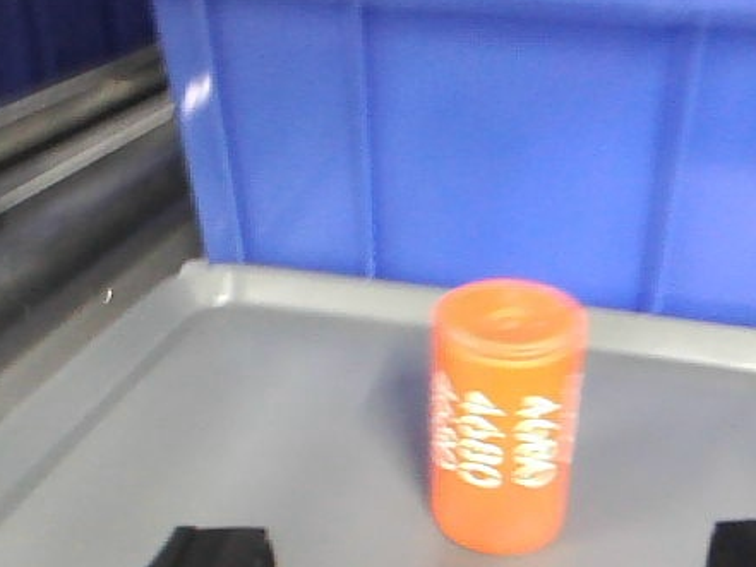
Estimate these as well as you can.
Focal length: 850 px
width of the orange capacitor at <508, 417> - 4.6 centimeters
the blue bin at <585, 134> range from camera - 36.5 centimeters
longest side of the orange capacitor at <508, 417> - 8.9 centimeters
